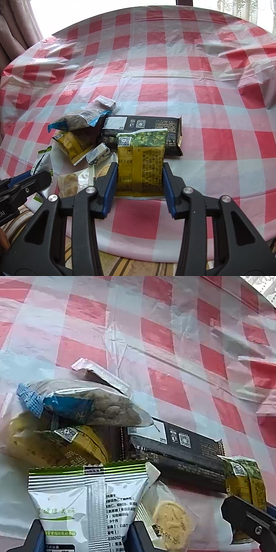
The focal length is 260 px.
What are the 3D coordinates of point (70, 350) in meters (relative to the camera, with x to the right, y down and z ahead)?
(-0.071, -0.071, 0.274)

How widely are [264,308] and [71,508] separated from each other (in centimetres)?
63.4

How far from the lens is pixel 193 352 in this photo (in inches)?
16.40

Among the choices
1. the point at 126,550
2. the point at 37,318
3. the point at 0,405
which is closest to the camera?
the point at 126,550

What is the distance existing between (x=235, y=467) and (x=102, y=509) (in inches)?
4.59

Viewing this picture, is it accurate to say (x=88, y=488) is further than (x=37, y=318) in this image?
No

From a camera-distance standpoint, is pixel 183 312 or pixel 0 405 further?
pixel 183 312

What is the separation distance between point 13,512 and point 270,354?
0.510 meters

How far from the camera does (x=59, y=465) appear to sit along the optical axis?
16.8 cm

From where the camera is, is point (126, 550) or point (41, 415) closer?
point (126, 550)

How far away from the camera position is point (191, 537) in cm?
20.5

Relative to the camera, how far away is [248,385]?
0.442m

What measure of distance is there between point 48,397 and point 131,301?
0.303 metres

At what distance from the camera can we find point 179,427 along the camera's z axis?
262 millimetres

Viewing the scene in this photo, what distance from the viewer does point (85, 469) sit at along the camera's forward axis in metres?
0.121

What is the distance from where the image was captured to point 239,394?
1.409 feet

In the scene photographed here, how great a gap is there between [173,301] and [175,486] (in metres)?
0.341

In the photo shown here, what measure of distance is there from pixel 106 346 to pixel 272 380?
0.318 metres

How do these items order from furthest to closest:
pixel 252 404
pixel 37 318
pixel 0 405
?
pixel 252 404, pixel 37 318, pixel 0 405

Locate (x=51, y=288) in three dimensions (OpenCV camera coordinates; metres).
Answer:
(-0.114, -0.187, 0.335)

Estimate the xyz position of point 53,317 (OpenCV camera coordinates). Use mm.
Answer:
(-99, -124, 300)

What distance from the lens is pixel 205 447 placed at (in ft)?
0.873

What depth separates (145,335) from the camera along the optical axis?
0.374 metres
